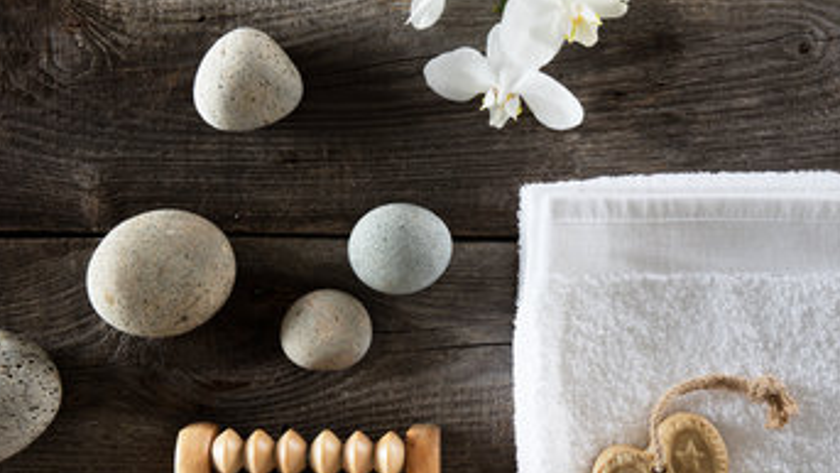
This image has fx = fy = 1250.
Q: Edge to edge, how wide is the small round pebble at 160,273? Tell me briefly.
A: roughly 81 millimetres
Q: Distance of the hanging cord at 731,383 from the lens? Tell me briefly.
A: Estimated at 667 millimetres.
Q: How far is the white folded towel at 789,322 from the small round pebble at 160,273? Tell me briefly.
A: The distance is about 343 millimetres.
